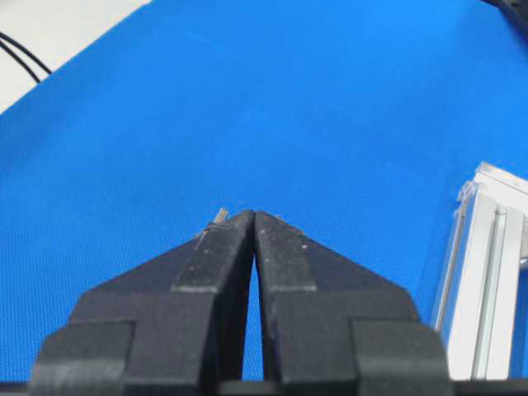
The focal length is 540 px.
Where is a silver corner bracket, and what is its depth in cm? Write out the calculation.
Position in the image: (473, 311)
Edges: (443, 267), (518, 278)
Apparent size = √((518 - 443)² + (278 - 267)²) = 76 px
Real size ≈ 4.0 cm
Distance = focal length × real size / apparent size = 540 × 4.0 / 76 = 28.4 cm
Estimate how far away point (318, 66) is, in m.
0.41
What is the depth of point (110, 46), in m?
0.37
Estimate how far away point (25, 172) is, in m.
0.28
